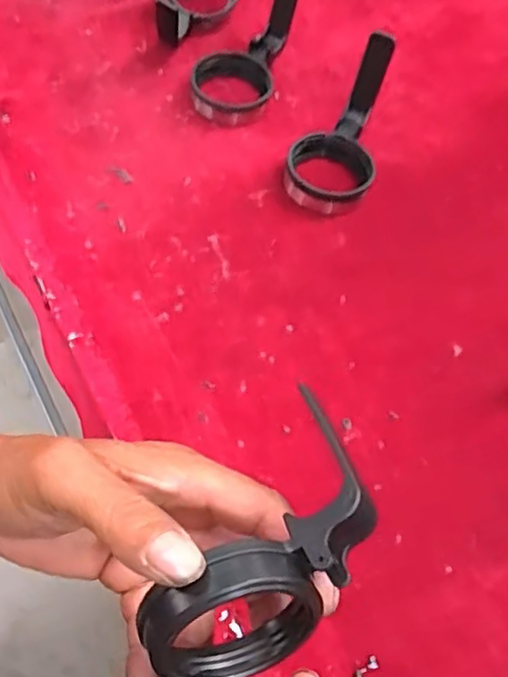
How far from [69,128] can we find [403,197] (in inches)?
11.21

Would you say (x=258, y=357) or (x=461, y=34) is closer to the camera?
(x=258, y=357)

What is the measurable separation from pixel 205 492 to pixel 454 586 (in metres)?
0.224

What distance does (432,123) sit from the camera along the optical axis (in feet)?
2.203

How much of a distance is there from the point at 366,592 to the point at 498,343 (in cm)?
22.3

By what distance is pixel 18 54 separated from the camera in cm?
62.1

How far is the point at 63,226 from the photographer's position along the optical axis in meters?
0.525

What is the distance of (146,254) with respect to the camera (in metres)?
0.522

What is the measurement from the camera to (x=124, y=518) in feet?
0.721

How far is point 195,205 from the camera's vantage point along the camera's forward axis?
563 millimetres

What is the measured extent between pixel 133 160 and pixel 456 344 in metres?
0.297

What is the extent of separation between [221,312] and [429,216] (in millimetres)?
201

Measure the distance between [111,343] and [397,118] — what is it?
35.6 centimetres

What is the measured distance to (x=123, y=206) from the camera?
543 millimetres

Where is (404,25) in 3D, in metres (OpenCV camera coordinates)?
(0.142, -0.298, 0.744)

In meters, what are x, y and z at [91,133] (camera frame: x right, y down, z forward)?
(-0.139, -0.166, 0.584)

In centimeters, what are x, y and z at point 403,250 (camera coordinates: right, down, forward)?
(11.4, -6.3, 56.1)

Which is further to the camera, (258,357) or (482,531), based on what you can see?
(258,357)

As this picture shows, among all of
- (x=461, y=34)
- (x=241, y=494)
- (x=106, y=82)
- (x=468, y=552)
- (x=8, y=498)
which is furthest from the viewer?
(x=461, y=34)

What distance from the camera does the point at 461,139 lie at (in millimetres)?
659

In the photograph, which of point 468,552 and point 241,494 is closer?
point 241,494

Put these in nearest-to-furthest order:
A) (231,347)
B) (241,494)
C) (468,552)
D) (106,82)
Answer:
(241,494) → (468,552) → (231,347) → (106,82)

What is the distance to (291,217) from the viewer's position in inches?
22.47
